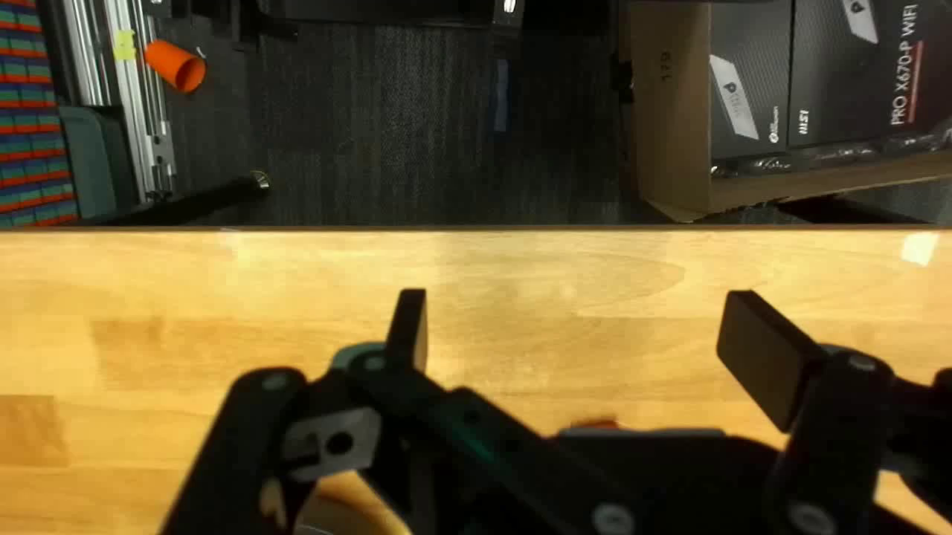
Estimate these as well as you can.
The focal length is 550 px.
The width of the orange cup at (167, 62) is 7.0cm.
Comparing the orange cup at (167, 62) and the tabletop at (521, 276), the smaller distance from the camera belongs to the tabletop.
